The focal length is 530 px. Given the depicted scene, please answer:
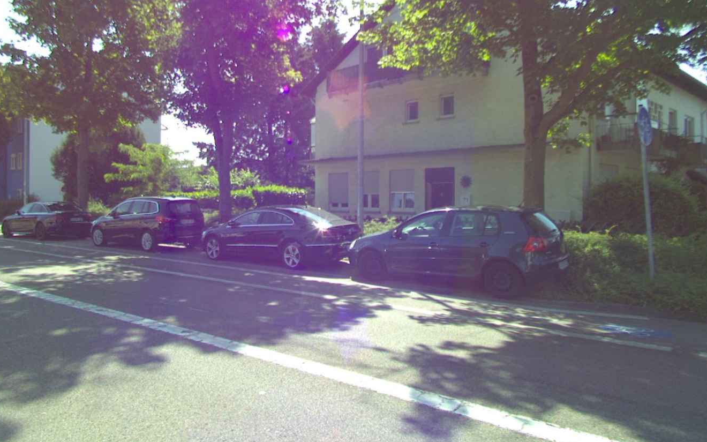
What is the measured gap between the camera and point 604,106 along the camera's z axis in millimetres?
12395

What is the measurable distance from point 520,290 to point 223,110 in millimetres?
10812

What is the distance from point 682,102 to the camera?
25.9 m

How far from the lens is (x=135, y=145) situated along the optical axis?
98.3ft

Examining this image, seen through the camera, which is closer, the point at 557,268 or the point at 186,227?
the point at 557,268

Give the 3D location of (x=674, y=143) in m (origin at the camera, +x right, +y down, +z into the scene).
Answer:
(11.40, -2.76, 20.68)

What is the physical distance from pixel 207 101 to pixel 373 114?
8778 mm

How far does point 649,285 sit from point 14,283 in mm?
10151

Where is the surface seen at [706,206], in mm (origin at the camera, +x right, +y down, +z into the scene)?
(8000, -353, 13375)

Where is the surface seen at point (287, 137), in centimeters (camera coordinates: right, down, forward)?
(-559, -684, 4460)

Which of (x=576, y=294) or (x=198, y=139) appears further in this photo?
(x=198, y=139)

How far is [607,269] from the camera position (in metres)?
9.88

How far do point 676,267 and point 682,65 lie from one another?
4053mm

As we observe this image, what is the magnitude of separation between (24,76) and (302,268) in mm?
16983

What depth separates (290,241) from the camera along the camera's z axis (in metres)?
12.3

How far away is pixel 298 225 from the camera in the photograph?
39.4 feet

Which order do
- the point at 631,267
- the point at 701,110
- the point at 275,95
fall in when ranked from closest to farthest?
the point at 631,267 → the point at 275,95 → the point at 701,110

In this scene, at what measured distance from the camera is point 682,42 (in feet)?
31.9

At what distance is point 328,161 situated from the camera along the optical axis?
23.3 metres

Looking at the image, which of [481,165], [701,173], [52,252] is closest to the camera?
[52,252]

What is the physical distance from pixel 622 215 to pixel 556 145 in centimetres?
314

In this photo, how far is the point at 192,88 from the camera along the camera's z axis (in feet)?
54.9
